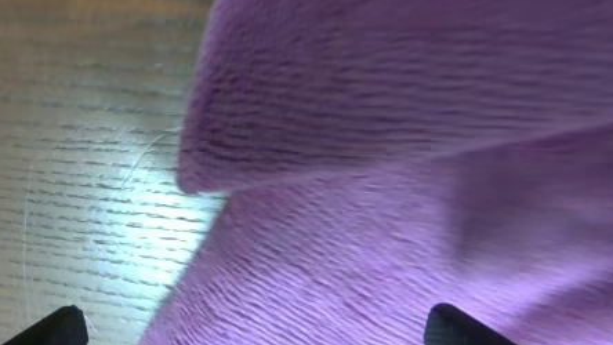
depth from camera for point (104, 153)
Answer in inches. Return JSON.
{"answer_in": 4.9}

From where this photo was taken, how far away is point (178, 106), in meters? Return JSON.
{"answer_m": 0.118}

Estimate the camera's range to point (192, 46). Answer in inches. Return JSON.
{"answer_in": 4.5}

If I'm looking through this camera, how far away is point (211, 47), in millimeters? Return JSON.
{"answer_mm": 113}

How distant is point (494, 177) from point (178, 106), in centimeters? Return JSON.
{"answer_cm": 8.4}

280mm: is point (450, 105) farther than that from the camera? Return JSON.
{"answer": false}

